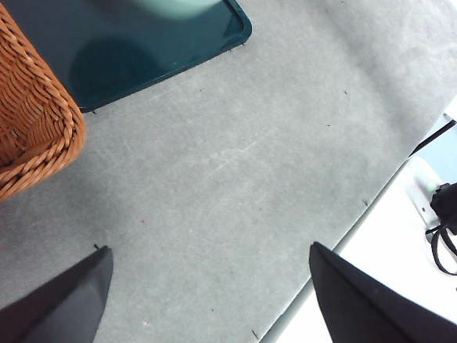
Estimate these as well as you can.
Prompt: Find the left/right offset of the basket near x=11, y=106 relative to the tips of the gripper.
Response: left by 155 mm

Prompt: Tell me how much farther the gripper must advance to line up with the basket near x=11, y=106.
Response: approx. 168 mm

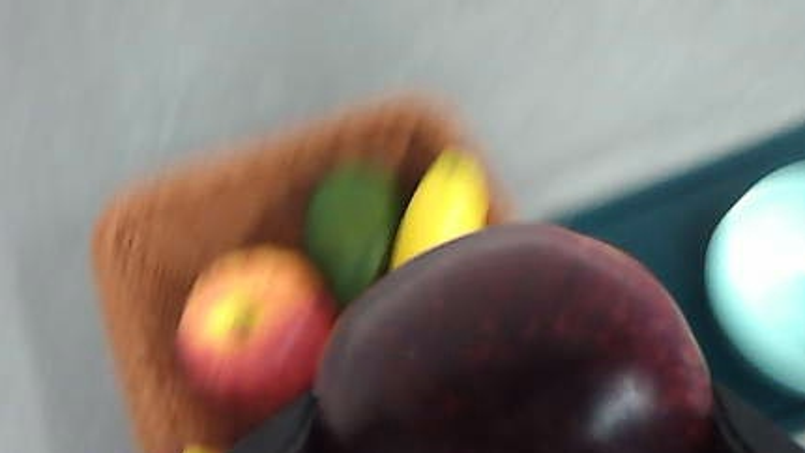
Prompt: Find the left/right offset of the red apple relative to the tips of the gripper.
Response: left by 121 mm

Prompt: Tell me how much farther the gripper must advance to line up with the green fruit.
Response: approx. 288 mm

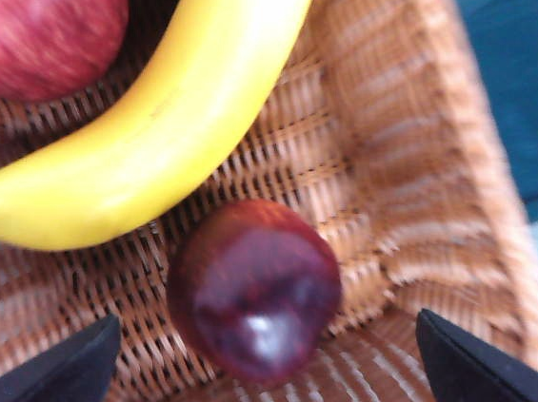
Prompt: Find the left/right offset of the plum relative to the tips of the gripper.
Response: left by 5 mm

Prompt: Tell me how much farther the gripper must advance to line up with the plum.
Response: approx. 10 mm

